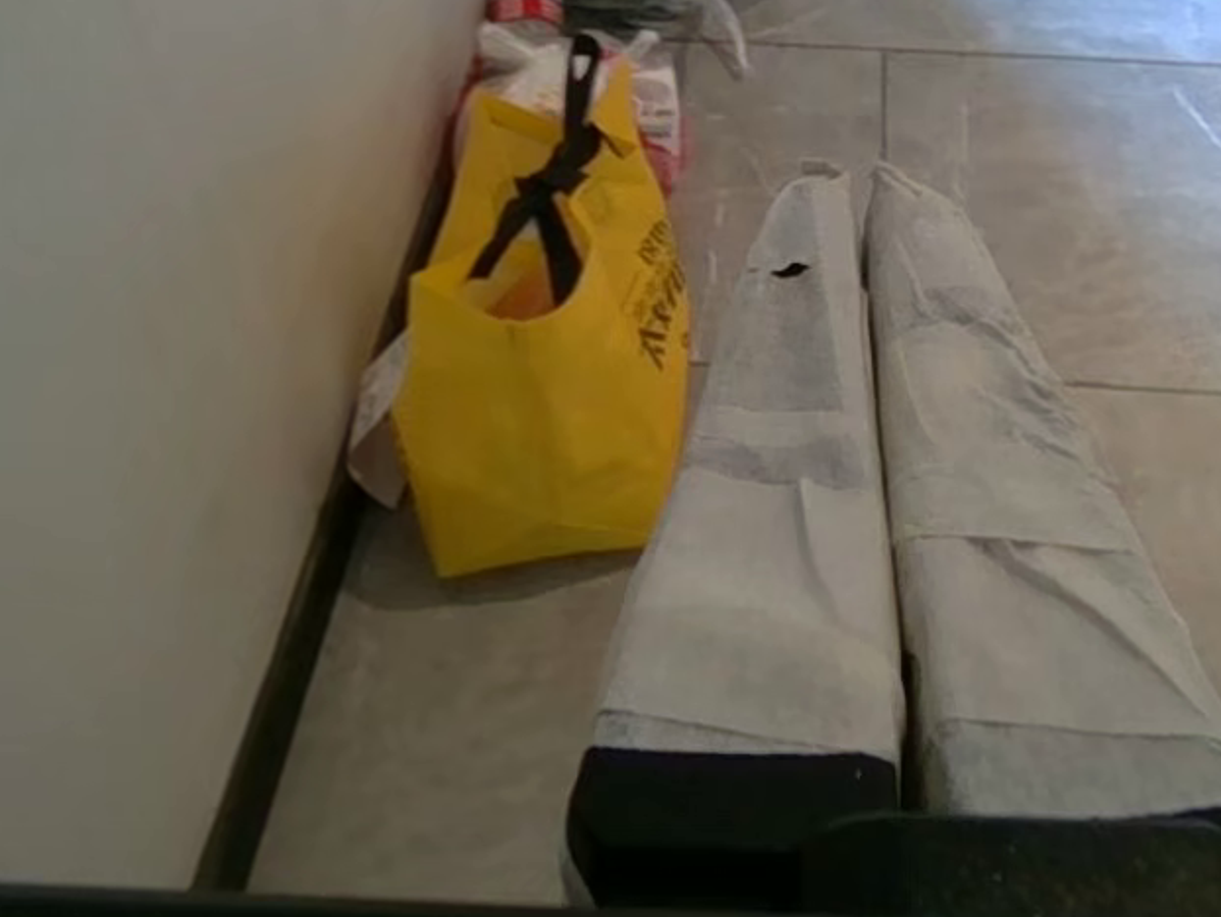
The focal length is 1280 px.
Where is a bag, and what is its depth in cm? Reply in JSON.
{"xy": [538, 407], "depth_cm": 72.5}
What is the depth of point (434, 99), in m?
1.077
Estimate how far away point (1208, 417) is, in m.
0.963
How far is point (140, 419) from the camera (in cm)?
61.6
